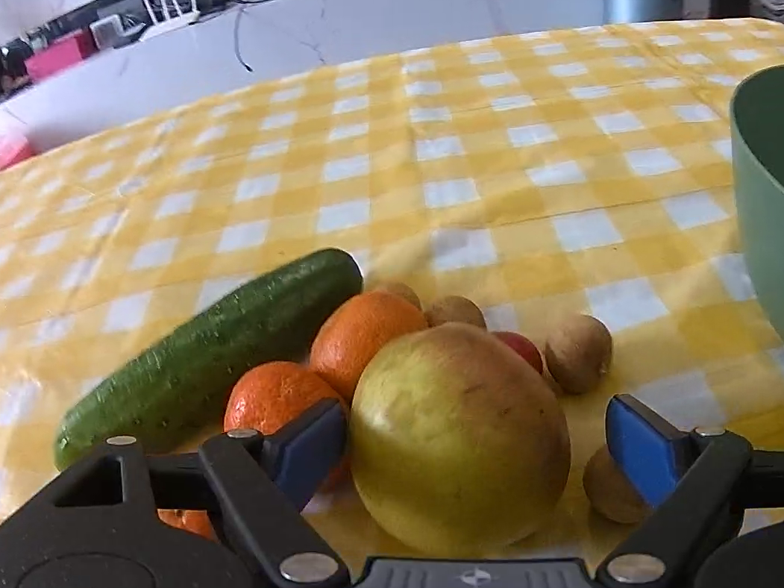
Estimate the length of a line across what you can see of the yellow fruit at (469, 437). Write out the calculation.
Actual size ≈ 5.6 cm
Edge pixels: (352, 471), (561, 411)
Apparent size = √((561 - 352)² + (471 - 411)²) = 217 px
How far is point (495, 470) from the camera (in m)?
0.127
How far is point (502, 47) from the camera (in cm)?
51.2
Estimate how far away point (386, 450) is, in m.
0.131
